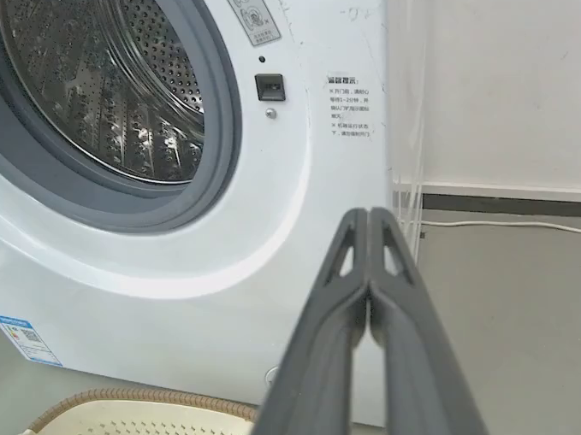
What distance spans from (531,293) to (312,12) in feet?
2.261

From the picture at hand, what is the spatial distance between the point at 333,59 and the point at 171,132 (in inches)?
12.48

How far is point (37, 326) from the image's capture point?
685 millimetres

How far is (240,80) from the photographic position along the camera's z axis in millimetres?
367

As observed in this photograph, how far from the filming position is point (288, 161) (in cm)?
39.0

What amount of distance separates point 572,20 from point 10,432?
1.160m

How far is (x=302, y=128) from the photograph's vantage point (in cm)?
36.6

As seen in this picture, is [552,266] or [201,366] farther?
[552,266]

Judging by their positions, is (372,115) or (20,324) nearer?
(372,115)

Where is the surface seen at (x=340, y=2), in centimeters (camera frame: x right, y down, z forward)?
(3.4, -14.6, 28.5)

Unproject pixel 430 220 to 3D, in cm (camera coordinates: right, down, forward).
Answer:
(33.4, 0.2, 95.9)

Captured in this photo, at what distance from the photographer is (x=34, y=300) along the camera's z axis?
642mm

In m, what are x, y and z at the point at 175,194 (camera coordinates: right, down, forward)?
(-0.137, -0.029, 0.544)

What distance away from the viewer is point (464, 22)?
75.3cm

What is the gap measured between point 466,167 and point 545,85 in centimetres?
22.9

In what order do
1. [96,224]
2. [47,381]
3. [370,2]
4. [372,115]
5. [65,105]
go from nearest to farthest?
[370,2]
[372,115]
[96,224]
[65,105]
[47,381]

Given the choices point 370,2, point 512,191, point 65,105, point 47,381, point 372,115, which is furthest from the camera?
point 512,191

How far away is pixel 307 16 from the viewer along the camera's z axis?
0.975ft

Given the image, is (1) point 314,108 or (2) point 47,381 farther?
(2) point 47,381

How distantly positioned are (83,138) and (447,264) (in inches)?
26.35

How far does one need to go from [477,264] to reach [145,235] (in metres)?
0.635

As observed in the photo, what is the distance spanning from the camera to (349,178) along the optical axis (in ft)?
1.165

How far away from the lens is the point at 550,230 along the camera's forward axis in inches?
33.67
